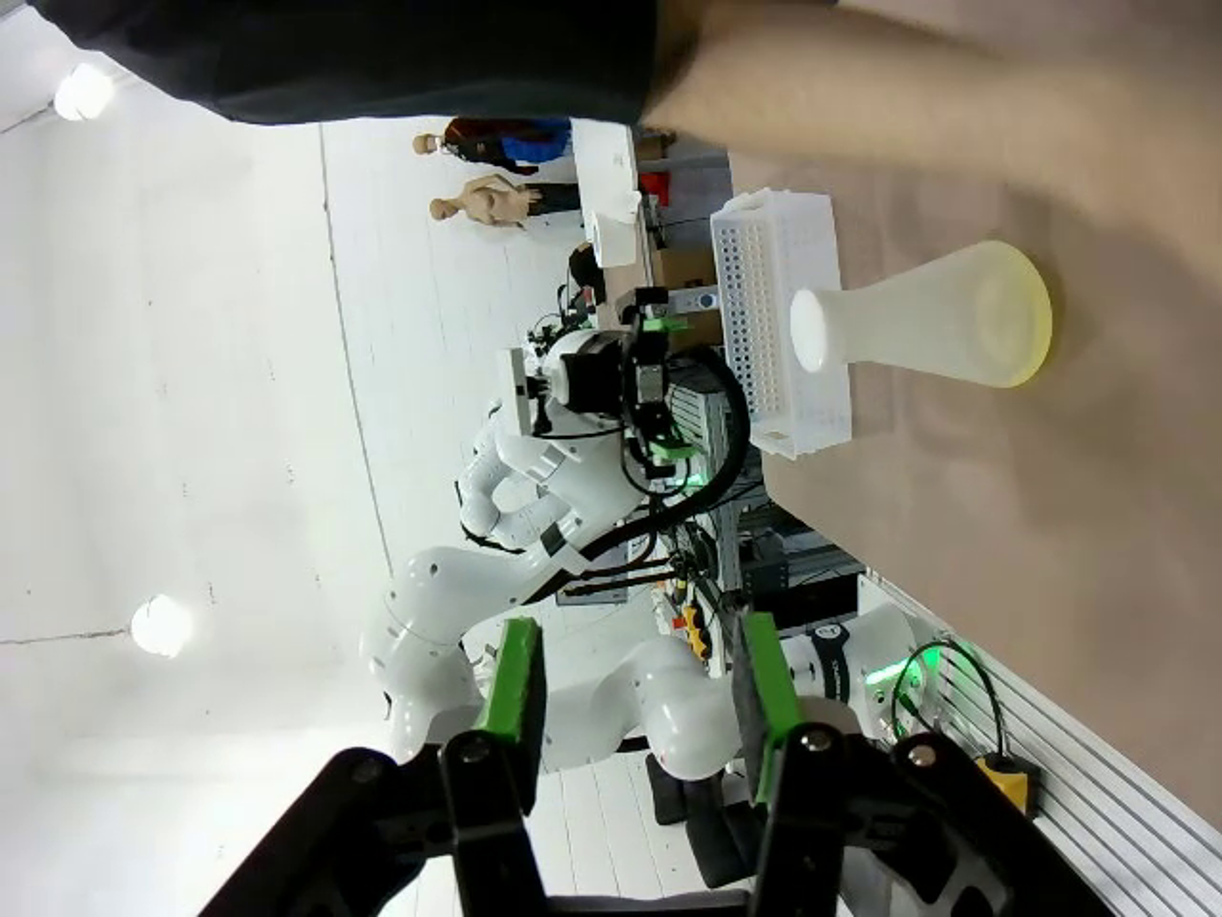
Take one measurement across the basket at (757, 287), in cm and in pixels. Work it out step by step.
True size ≈ 27.4 cm
Opposite edges: (768, 189), (799, 453)
Apparent size = √((799 - 768)² + (453 - 189)²) = 266 px
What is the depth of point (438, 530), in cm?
488.8
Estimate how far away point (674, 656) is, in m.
0.915
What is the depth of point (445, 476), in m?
4.829
